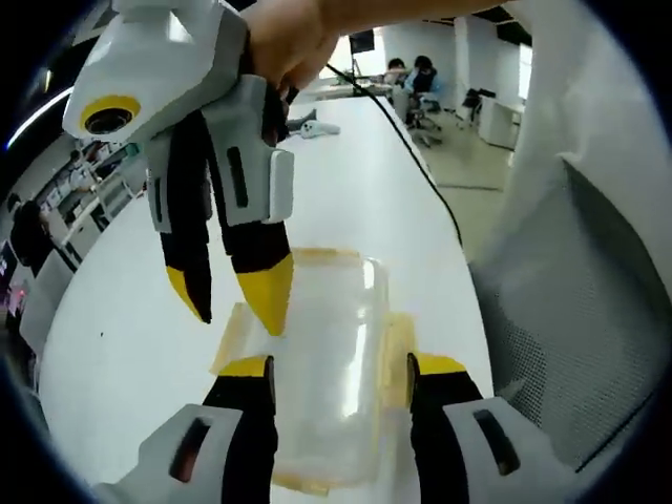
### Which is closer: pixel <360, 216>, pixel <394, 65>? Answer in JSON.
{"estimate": "pixel <360, 216>"}

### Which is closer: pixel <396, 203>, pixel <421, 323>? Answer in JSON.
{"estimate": "pixel <421, 323>"}

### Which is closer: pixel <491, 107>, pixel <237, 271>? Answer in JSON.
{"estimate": "pixel <237, 271>"}

